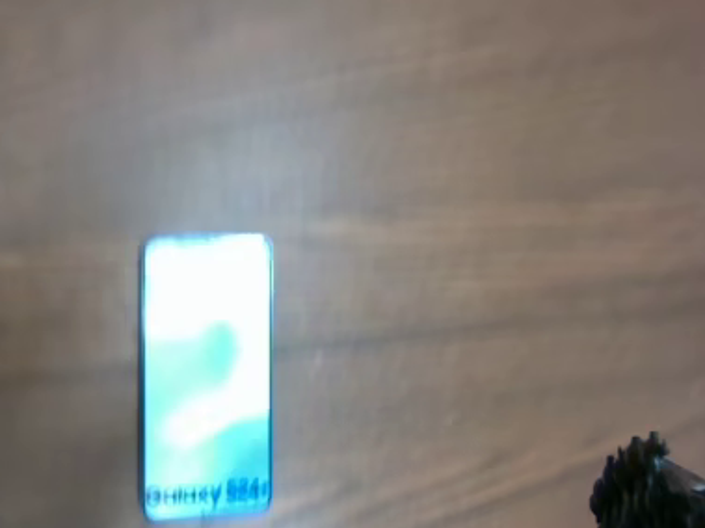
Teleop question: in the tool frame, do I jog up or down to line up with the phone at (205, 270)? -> down
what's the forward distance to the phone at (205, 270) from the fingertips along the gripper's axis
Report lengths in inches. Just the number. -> 9.5
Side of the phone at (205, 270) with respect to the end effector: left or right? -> left
